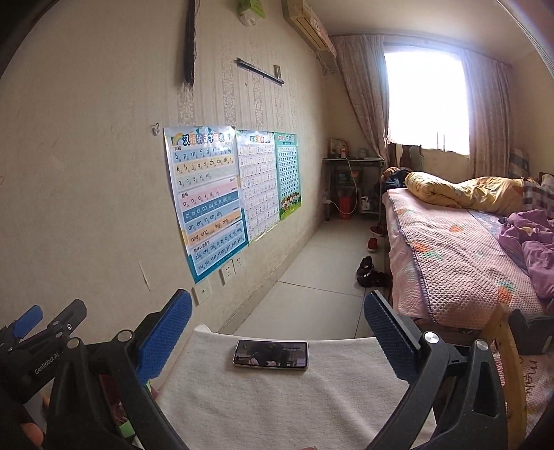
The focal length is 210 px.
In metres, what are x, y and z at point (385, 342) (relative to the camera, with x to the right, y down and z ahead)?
(0.051, 0.052, 0.082)

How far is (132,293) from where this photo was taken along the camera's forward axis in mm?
533

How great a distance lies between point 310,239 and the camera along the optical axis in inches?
80.03

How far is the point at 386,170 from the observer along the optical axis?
2.244 meters

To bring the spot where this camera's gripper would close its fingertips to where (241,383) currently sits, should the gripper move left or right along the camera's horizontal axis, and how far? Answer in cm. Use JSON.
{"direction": "left", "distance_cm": 7.4}

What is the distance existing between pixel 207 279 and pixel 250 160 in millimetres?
620

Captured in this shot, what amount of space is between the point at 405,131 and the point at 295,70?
5.247 ft

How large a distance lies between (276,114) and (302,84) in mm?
712

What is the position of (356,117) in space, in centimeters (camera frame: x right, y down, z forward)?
(99.1, -147.2, 226.5)

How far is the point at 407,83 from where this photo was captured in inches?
71.09

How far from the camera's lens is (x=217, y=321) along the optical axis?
92.8cm

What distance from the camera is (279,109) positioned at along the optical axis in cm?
126.1

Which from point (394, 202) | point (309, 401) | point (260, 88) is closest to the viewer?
point (309, 401)

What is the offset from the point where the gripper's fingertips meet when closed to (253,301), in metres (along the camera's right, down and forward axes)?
(-0.141, 0.358, 1.068)

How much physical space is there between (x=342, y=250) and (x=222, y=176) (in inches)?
50.68

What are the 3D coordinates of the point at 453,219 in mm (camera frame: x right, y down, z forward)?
(1061, -88, 965)

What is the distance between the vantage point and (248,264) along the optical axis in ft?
3.729

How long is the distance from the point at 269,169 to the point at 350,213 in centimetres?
150.1

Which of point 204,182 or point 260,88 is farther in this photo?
point 260,88

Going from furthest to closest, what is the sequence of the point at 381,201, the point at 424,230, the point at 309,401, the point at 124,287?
the point at 381,201
the point at 424,230
the point at 124,287
the point at 309,401

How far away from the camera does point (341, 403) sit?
0.283 meters

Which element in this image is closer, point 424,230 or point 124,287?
point 124,287

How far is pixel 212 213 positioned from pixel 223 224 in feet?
0.303

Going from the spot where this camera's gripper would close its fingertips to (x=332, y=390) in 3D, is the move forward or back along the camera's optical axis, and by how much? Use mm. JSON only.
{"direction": "forward", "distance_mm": 185}

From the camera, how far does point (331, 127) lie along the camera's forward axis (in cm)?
245.2

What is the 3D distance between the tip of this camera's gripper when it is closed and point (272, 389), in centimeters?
33.4

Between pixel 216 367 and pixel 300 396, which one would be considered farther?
pixel 216 367
